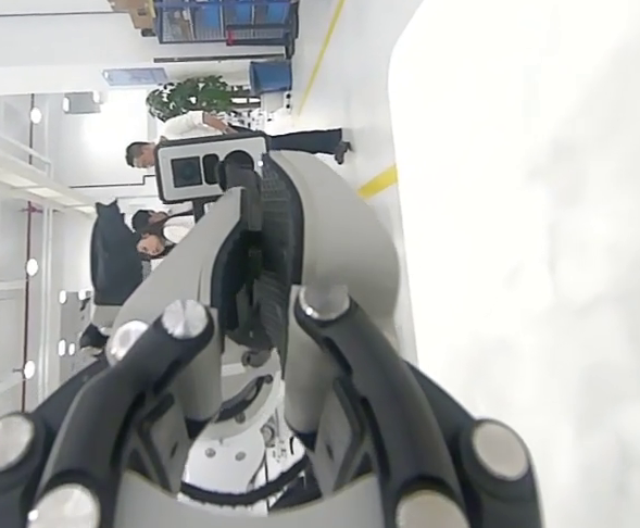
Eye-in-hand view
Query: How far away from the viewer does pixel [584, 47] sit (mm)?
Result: Depth: 288mm.
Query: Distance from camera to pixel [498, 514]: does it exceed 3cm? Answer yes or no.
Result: yes
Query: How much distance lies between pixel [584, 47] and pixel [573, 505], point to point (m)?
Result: Approximately 0.270m.
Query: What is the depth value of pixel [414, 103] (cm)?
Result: The depth is 54.3cm.
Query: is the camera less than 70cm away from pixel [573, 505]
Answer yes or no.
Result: yes
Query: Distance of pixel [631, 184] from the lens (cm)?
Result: I'd say 26.9cm.
